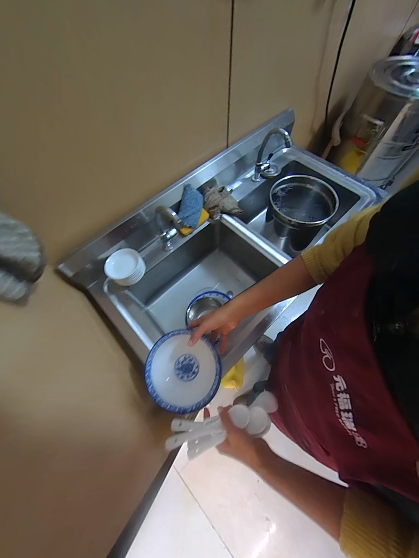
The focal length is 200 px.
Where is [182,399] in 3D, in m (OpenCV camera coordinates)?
(-0.057, 0.252, 0.425)

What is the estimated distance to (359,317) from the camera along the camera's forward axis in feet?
0.59

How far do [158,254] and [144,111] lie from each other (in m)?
0.53

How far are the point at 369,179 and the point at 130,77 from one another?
121.8 centimetres

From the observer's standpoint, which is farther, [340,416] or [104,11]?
[104,11]

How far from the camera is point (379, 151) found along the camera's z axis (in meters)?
0.97

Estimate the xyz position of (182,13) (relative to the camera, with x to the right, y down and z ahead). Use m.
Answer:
(-0.052, -0.505, 0.385)

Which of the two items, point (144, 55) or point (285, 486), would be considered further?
point (144, 55)

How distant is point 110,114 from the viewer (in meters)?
0.76

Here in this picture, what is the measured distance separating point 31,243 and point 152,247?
375 mm

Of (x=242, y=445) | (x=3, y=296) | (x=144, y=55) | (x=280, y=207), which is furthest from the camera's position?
(x=280, y=207)

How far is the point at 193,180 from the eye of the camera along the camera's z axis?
26.83 inches

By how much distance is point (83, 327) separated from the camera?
515mm

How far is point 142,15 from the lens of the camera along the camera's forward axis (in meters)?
0.42

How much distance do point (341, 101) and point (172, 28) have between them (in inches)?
42.20

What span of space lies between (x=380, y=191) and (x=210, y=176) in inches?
25.05

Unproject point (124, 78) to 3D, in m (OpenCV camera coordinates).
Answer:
(-0.258, -0.611, 0.616)

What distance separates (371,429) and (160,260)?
62.4cm

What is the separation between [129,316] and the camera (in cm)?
59.0

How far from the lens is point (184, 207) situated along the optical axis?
0.66 metres

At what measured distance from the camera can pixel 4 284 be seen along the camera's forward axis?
0.902 feet

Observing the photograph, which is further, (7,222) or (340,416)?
(7,222)

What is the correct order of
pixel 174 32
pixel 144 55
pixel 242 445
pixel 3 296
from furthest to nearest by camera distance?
pixel 144 55
pixel 174 32
pixel 242 445
pixel 3 296
